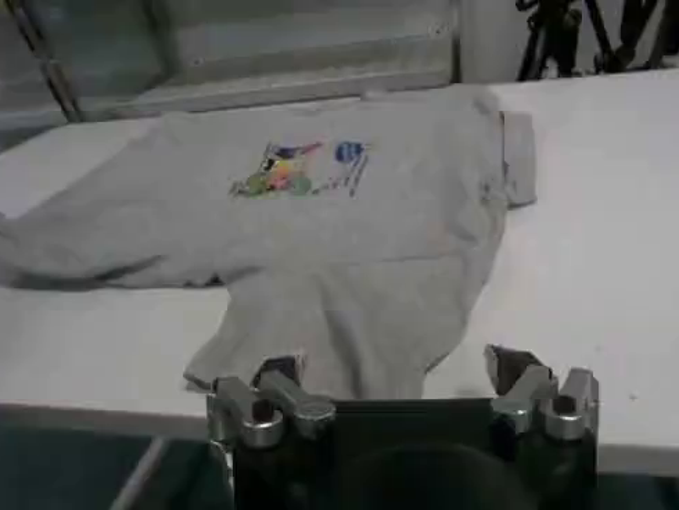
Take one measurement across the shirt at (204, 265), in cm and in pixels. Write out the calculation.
Actual span ~ 42.8 cm
Edge pixels: (12, 285), (500, 236)
Span in pixels = sqrt((500 - 12)**2 + (285 - 236)**2) = 490 px
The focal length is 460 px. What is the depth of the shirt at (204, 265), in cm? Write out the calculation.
Depth = focal length * actual span / span in pixels = 460 * 42.8 / 490 = 40.2 cm
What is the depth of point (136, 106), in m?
1.23
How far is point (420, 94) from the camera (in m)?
0.69
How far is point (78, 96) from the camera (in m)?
1.15
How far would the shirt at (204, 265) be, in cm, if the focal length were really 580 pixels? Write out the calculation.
Depth = focal length * actual span / span in pixels = 580 * 42.8 / 490 = 50.7 cm
